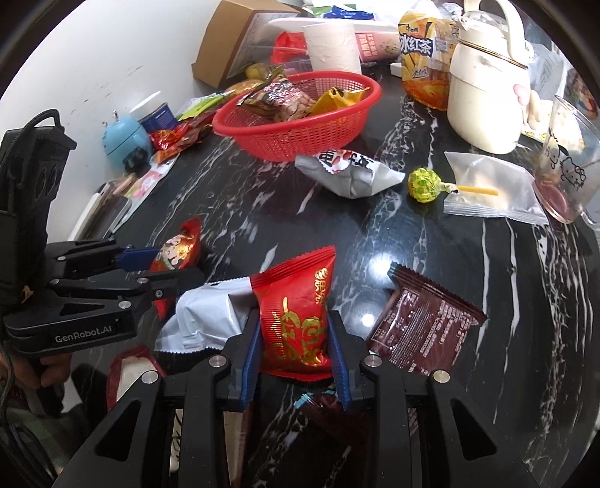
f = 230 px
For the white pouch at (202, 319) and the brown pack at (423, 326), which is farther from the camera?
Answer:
The white pouch.
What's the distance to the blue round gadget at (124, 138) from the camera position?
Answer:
26.9 cm.
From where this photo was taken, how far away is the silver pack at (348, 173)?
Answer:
15.5 cm.
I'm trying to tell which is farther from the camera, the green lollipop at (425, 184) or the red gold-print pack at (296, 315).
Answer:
The green lollipop.
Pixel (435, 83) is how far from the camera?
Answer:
19.4 cm.
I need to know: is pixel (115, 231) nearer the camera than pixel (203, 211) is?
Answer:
No.
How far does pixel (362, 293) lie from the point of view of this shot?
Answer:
13.6 cm.
